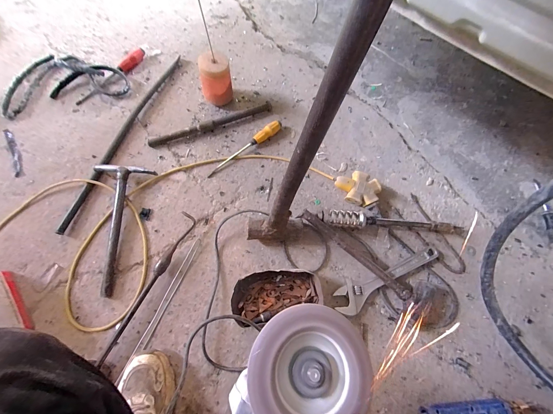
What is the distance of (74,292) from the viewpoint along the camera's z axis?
56.8 cm

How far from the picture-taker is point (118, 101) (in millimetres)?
753

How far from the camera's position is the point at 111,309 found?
0.553 meters

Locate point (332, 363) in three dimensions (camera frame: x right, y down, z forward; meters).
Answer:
(0.044, 0.121, 0.190)

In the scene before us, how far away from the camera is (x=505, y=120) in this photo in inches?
30.57

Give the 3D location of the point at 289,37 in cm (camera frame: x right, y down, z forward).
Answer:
(4.8, -61.4, 88.8)

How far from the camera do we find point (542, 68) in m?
0.284

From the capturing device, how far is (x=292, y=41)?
0.883m

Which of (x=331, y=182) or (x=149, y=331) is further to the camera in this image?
(x=331, y=182)

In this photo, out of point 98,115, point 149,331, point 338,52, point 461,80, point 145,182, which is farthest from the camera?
point 461,80

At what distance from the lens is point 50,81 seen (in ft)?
2.500

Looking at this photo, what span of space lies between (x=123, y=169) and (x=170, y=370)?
0.479 m

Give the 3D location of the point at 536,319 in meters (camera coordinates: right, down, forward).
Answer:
(0.619, 0.270, 0.582)

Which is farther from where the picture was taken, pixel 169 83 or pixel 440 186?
pixel 169 83

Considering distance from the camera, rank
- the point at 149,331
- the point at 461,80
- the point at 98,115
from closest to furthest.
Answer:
the point at 149,331 < the point at 98,115 < the point at 461,80

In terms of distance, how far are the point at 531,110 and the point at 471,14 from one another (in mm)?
772

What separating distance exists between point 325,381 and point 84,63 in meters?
1.077

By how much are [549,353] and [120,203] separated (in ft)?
3.528

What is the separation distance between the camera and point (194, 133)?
712 millimetres

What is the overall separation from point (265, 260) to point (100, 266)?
0.389 meters

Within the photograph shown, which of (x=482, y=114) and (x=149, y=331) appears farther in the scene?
(x=482, y=114)

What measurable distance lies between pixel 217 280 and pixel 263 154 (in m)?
0.363

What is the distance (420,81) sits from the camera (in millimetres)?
819
